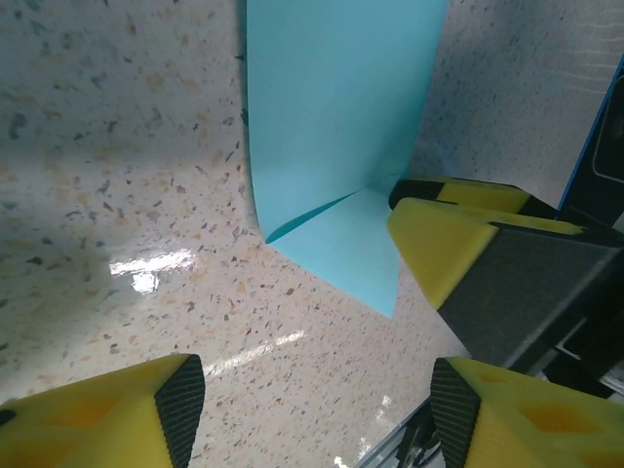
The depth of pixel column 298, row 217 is 14 cm.
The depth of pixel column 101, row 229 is 9 cm.
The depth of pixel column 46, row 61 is 7 cm.
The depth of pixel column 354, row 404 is 25 cm.
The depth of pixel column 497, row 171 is 29 cm.
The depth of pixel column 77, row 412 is 7 cm.
